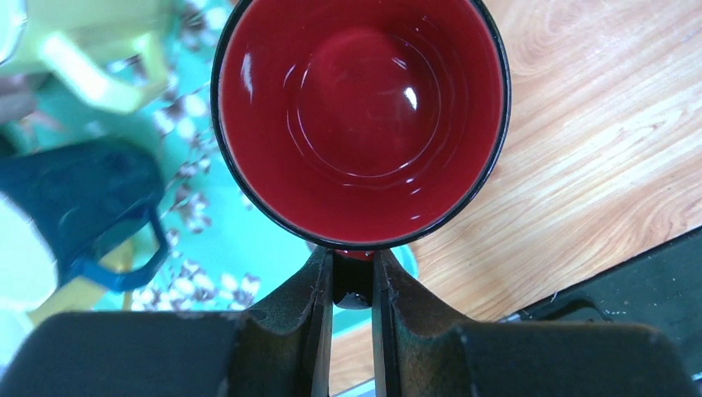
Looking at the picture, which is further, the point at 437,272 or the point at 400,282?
the point at 437,272

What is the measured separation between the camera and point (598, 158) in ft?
0.755

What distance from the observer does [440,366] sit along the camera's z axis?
0.041 metres

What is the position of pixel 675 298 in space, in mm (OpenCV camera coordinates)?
(231, 71, 257)

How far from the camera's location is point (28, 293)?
198 millimetres

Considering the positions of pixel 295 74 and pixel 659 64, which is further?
pixel 659 64

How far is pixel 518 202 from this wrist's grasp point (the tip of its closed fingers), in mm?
155

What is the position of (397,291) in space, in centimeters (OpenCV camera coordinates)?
(1.0, 2.3, 9.0)

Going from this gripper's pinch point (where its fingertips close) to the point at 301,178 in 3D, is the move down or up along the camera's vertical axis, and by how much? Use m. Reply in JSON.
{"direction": "up", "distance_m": 0.025}

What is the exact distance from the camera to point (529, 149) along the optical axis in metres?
0.235

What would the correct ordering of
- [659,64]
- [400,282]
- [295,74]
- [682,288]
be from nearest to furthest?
[400,282] → [295,74] → [659,64] → [682,288]

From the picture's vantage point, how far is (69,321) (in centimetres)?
3.4

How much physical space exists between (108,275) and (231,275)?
0.120 metres

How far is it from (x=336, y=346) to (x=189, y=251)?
0.160m

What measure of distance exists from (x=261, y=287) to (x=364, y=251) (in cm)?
22.5

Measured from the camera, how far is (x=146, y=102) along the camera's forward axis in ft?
0.571

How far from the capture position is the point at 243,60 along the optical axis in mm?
98

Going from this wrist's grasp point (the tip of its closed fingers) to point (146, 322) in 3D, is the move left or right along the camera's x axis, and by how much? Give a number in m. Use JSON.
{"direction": "left", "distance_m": 0.019}

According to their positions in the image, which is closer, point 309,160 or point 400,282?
point 400,282

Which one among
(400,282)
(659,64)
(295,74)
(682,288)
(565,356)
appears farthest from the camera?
(682,288)

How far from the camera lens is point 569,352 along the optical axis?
3.2 centimetres

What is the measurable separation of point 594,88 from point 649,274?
0.144 meters

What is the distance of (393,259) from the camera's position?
117 mm

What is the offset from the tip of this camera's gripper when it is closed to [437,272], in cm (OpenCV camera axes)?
(6.5, 3.9, 13.7)

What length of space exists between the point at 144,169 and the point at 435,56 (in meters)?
0.242

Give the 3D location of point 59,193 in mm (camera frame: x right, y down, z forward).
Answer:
(-171, -5, 203)

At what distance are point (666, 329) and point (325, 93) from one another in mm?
312
